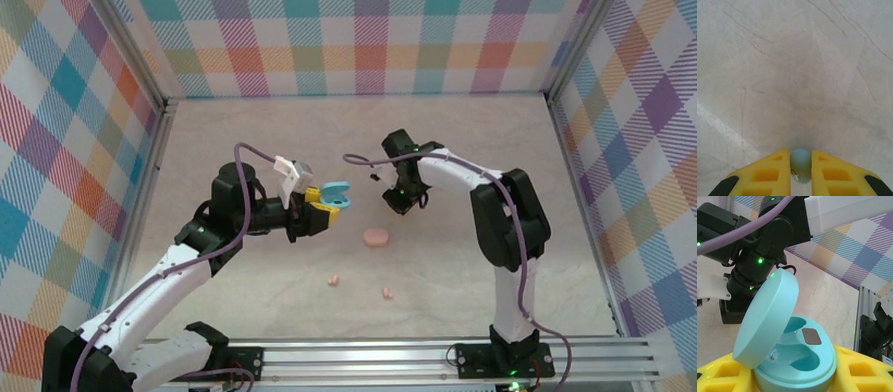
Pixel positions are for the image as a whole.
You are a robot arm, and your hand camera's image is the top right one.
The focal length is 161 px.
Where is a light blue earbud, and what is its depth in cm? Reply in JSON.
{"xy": [801, 165], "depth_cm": 8.7}
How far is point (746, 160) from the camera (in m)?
0.107
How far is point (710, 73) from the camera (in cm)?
9.2
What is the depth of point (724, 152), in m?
0.105
